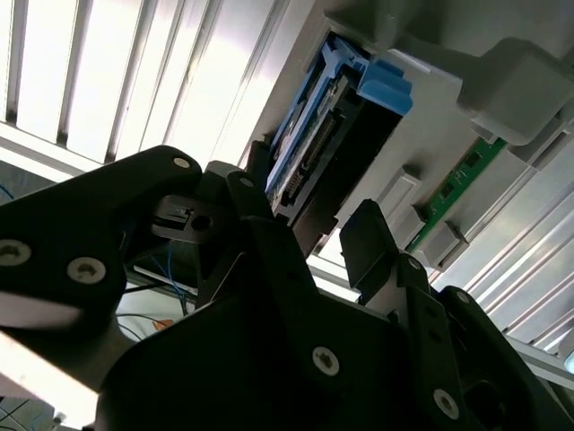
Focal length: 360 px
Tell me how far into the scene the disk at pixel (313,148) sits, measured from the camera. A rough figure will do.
Approx. 5 in
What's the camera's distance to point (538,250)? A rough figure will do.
Approx. 13 in
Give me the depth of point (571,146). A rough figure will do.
Approx. 11 in
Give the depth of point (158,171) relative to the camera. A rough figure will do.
Approx. 4 in
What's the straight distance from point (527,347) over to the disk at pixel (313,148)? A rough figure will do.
Approx. 17 in
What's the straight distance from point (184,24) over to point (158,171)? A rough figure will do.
Approx. 7 in
